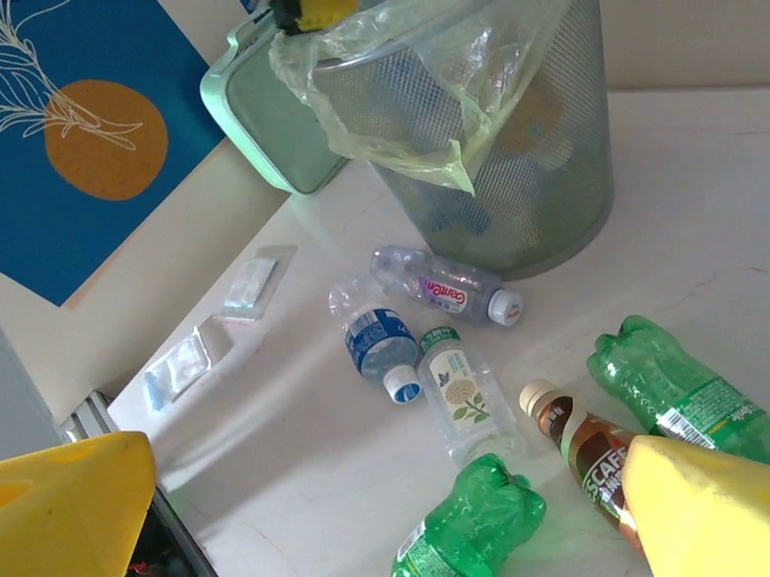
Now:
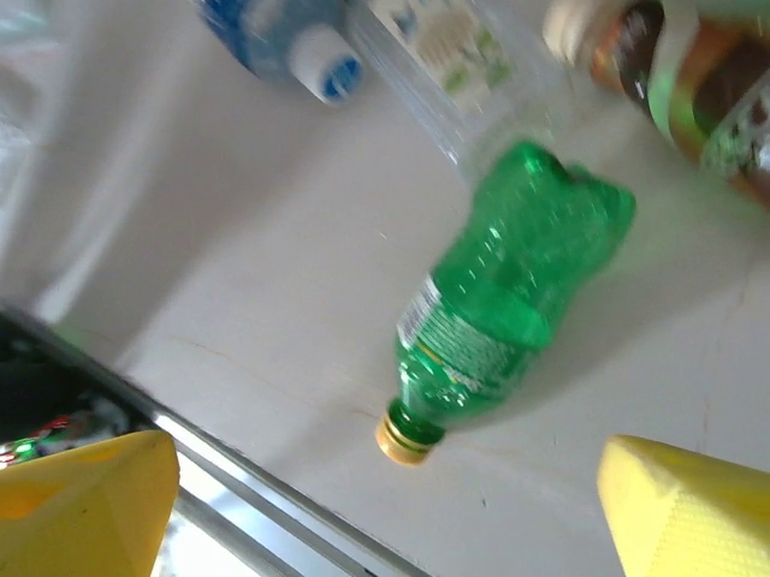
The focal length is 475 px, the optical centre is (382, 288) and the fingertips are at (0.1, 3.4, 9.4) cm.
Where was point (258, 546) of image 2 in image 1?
out of view
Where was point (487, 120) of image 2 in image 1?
[471, 439]
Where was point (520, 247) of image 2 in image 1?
[473, 513]
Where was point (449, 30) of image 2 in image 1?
[463, 389]
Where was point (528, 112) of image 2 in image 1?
[495, 440]
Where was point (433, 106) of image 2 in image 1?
[446, 422]
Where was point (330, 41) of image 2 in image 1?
[407, 373]
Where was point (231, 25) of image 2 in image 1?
[357, 349]
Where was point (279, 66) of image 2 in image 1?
[377, 375]
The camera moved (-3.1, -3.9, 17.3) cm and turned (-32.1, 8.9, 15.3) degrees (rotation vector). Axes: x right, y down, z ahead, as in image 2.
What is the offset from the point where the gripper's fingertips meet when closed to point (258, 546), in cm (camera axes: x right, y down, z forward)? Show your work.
Same point in image 1: out of view, so can't triangulate
Depth by eye: about 30.5 cm
Right of the camera: about -8.1 cm
Down from the camera: about 16.8 cm
From the fingertips = (right, down, depth) - fingertips = (-8.1, 16.8, 30.5) - (0.1, 3.4, 9.4) = (-8.2, 13.4, 21.1) cm
Would closing now pinch that exact spot? no
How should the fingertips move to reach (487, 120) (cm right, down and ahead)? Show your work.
Same point in image 1: (471, 439)
Lens distortion: small
Corrected for the turn = (471, 439) rotated by (32.1, -8.9, -15.3) degrees = (395, 149)
Shift in x = 395 - 487 = -92 px
Pixels from centre = 395 - 382 = 13 px
Depth = (focal length * move right - pixels from centre * move ahead) / shift = (475 * (-3.1) - 13 * 17.3) / (-92) = (-1472.5 - 224.9) / (-92) = -1697.4 / (-92) = 18.4 cm
Right of the camera = (x - centre x) * depth / focal length = (487 - 382) * 18.4 / 475 = 4.1 cm
Down from the camera = (y - centre y) * depth / focal length = (120 - 288) * 18.4 / 475 = -6.5 cm
From the fingertips = (right, down, depth) - fingertips = (4.1, -6.5, 18.4) - (0.1, 3.4, 9.4) = (4.0, -9.9, 9.0) cm
Would closing now pinch that exact spot? no
